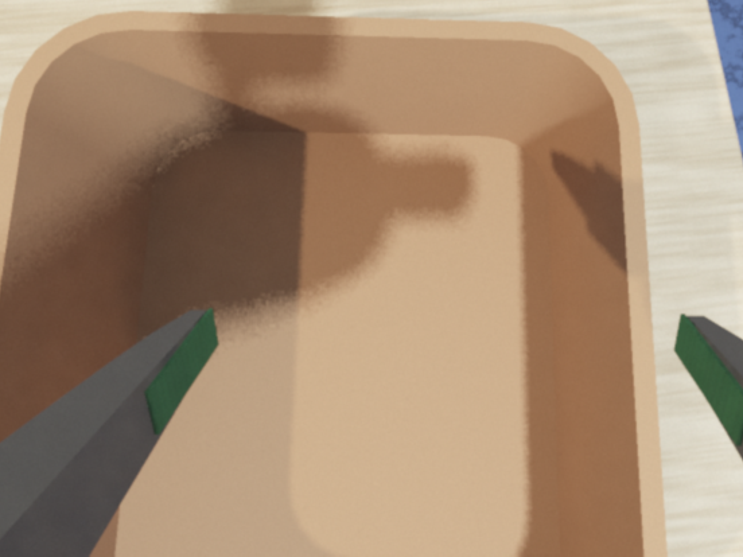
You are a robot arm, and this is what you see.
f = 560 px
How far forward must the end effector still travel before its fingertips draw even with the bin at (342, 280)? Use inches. 4.9 in
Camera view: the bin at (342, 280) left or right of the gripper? Left
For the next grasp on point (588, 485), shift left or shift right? Right
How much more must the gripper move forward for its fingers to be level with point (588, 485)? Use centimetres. 5.6 cm
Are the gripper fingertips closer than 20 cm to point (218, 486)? Yes
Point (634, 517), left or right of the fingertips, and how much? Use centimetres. 5.3 cm right
